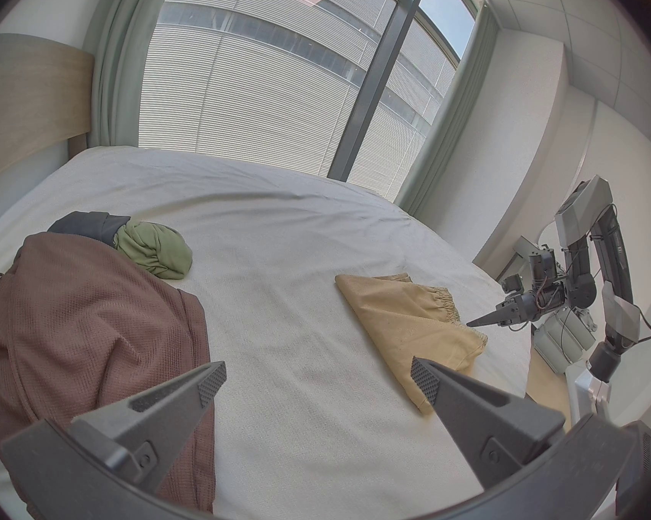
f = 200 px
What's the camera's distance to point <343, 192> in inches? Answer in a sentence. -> Measured from the camera, point <343, 192> is 43.0 inches away.
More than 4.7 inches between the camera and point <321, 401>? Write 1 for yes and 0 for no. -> 1
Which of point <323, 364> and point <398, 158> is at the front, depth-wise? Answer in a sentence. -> Comparing point <323, 364> with point <398, 158>, the nearer to the camera is point <323, 364>.
